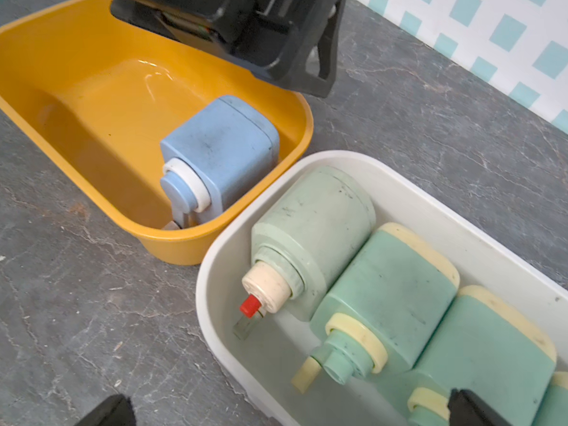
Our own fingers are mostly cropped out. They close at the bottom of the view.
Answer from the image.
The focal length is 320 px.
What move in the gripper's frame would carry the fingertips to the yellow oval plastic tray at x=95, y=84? 19.3 cm left, 7.1 cm up, 28.1 cm forward
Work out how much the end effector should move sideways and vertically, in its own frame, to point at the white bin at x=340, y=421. 3.3 cm right, 10.3 cm down
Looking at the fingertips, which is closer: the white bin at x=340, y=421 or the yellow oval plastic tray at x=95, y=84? The white bin
